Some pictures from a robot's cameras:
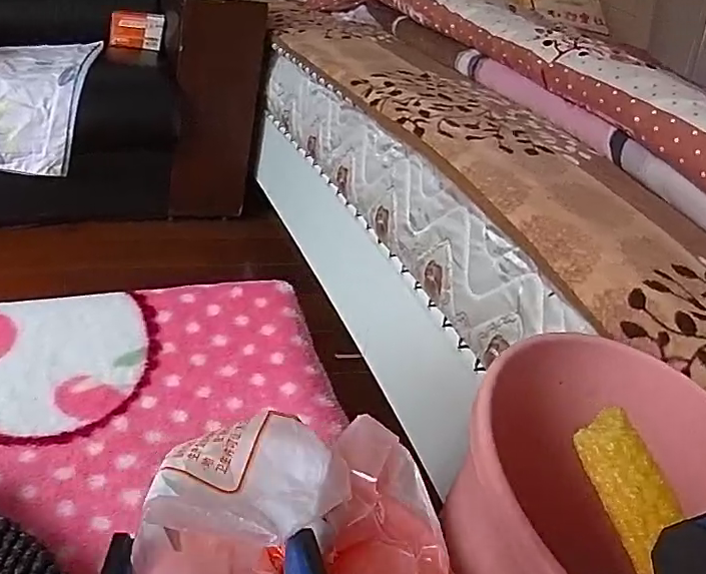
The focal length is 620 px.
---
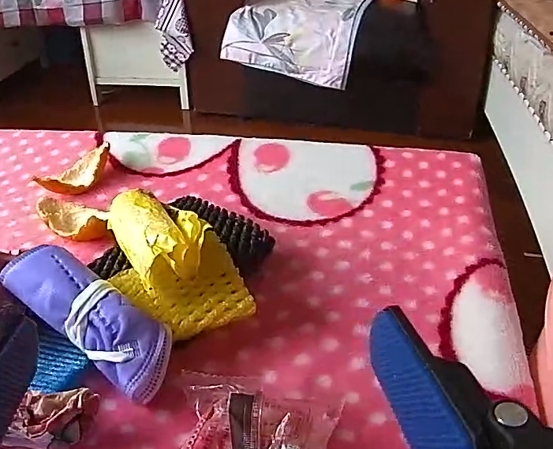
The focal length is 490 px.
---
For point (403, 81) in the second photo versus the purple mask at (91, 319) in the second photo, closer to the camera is the purple mask at (91, 319) in the second photo.
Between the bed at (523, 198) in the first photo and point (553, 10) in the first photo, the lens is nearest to the bed at (523, 198) in the first photo.
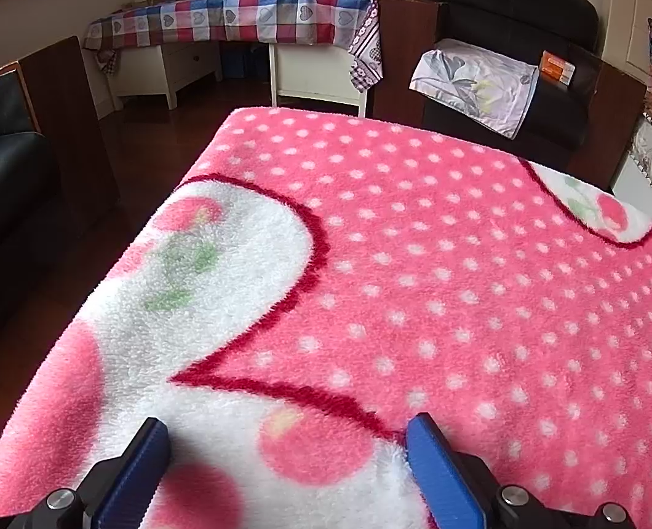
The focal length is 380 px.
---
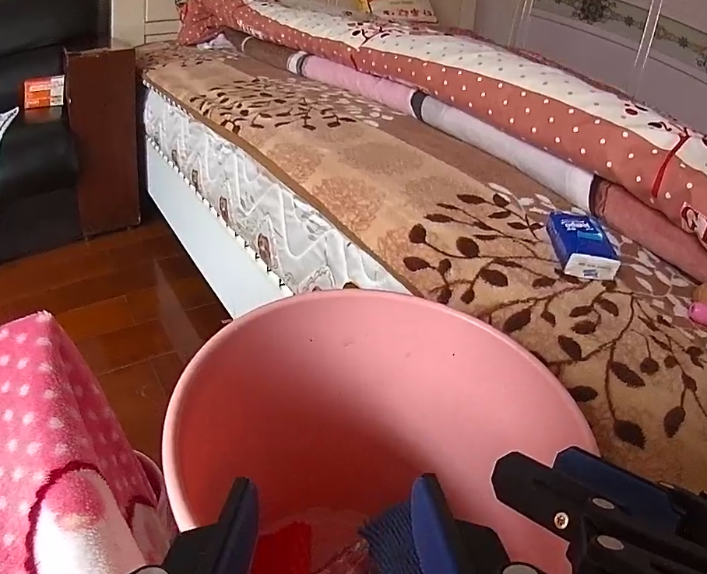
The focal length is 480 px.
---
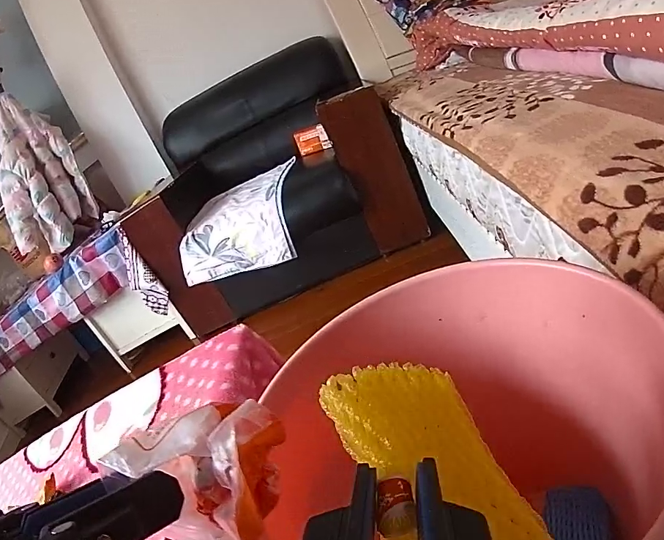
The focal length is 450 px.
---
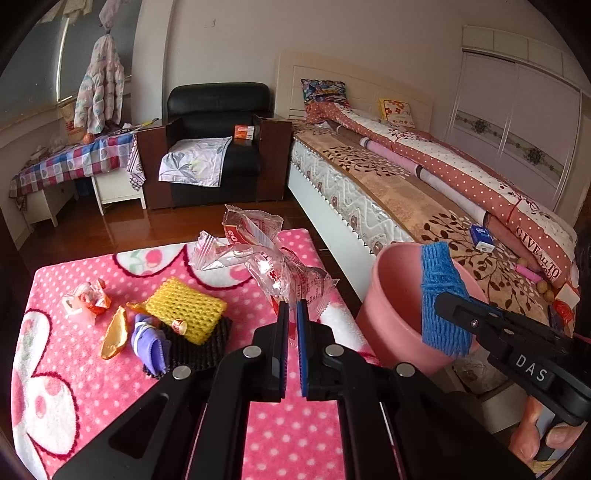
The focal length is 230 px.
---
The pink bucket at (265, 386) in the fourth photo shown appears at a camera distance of 11.6 in.
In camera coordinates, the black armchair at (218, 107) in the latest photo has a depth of 56.0 in.
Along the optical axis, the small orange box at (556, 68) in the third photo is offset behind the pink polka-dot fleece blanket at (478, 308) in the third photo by 38.5 in.
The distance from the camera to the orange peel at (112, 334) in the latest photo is 7.6 in.
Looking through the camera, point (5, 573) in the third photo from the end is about 5.8 in away.
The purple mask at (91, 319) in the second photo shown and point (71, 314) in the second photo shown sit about 0.4 in from each other.
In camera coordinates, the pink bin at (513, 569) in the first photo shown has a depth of 8.8 in.
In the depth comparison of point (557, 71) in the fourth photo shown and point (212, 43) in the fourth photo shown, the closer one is point (557, 71) in the fourth photo shown.
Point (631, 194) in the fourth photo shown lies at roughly 19.1 in from the camera.
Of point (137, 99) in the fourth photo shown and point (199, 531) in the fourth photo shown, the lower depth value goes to point (199, 531) in the fourth photo shown.
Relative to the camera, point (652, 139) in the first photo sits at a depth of 28.2 in.
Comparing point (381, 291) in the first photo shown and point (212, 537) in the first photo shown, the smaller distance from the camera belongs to point (212, 537) in the first photo shown.
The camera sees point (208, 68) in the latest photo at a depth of 52.4 in.
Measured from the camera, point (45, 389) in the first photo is 10.2 in away.
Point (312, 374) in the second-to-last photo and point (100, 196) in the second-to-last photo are 81.0 in apart.
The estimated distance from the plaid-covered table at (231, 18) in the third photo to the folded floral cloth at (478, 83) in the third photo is 34.3 in.
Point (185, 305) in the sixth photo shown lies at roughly 8.9 in from the camera.
